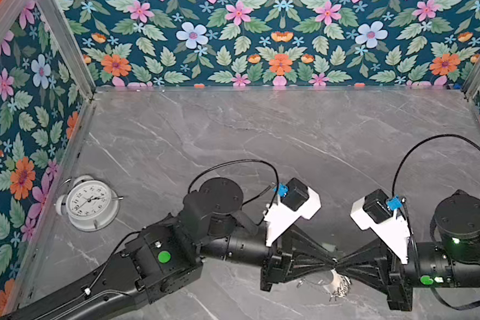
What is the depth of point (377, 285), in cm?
54.9
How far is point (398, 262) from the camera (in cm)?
50.3
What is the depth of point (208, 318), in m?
0.825
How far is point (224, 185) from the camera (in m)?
0.514
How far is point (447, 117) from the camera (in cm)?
116.6
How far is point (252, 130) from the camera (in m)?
1.134
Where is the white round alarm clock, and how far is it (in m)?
(89, 203), 0.942 m
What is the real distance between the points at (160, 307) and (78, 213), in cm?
29.0
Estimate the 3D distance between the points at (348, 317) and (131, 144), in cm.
69.4
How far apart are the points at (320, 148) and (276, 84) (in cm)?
27.7
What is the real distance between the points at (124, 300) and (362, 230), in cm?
30.4
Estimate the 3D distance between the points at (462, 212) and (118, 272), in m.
0.412
